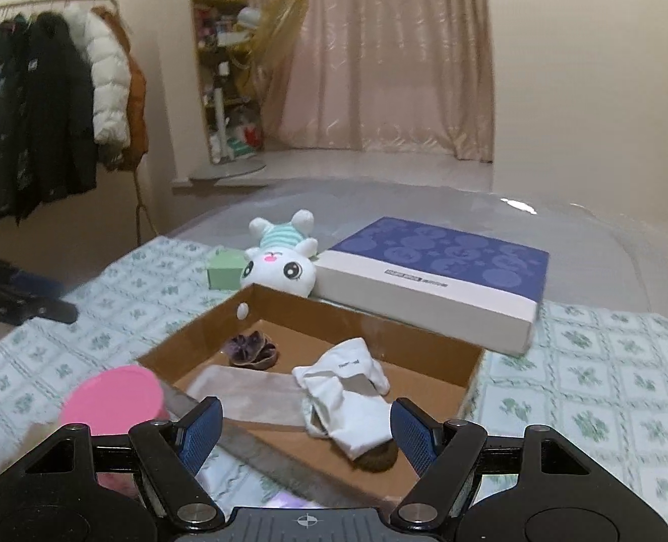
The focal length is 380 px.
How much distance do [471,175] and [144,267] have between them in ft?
4.281

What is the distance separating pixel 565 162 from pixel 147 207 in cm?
181.3

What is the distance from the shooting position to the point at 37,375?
1.456 feet

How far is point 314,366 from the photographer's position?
41.3 cm

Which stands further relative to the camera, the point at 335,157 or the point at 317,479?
the point at 335,157

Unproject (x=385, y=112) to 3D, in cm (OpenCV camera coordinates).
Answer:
(29.7, -88.9, 196.5)

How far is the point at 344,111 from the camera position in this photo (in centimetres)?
205.1

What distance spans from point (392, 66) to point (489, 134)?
0.634 m

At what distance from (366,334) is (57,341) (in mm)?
531

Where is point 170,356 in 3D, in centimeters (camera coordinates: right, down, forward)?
(-20.4, 10.4, 43.0)

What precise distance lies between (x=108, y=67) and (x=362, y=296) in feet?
3.643

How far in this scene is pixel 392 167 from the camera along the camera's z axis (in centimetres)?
163.6

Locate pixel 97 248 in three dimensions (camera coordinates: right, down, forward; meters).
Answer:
(-1.074, -0.133, 1.483)

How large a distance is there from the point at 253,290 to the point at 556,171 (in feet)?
3.561

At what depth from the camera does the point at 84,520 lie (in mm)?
41

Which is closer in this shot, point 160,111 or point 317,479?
point 317,479

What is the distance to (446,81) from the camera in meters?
1.735

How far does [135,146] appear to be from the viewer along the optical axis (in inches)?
47.40

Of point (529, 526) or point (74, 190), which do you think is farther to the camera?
point (74, 190)

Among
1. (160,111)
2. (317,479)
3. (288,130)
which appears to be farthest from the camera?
(288,130)

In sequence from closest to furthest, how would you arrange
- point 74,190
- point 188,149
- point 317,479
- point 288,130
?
point 317,479, point 74,190, point 188,149, point 288,130

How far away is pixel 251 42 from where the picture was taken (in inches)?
61.18

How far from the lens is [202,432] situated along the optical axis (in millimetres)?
99
